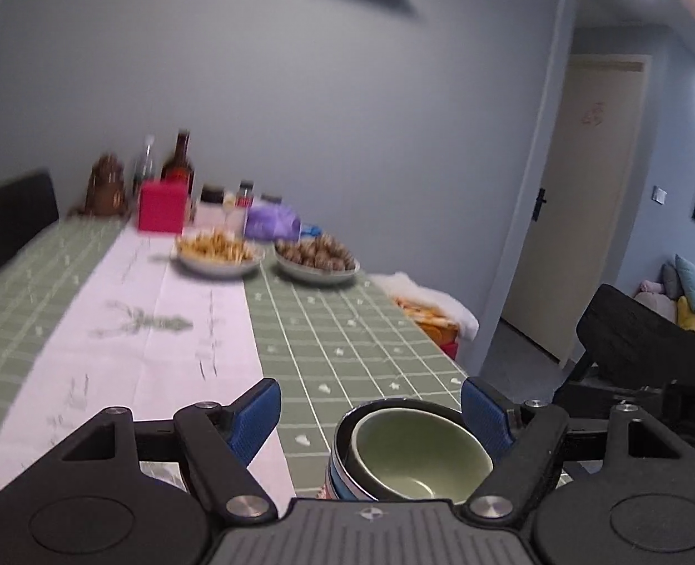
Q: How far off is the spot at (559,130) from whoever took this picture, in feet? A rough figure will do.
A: ~9 ft
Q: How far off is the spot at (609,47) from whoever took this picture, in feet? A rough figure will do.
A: ~7 ft
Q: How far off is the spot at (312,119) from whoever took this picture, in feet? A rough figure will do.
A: ~4 ft
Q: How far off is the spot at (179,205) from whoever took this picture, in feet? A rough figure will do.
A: ~3 ft
